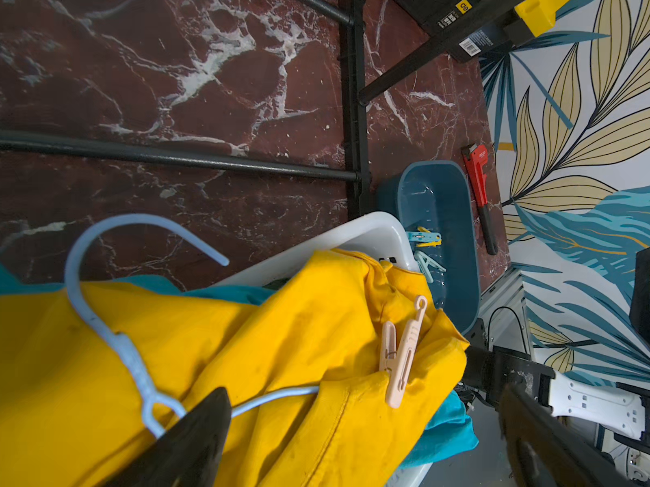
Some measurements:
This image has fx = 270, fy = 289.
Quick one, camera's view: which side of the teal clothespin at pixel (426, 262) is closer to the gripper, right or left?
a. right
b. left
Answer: b. left
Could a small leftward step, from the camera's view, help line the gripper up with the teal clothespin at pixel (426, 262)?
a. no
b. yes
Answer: a. no
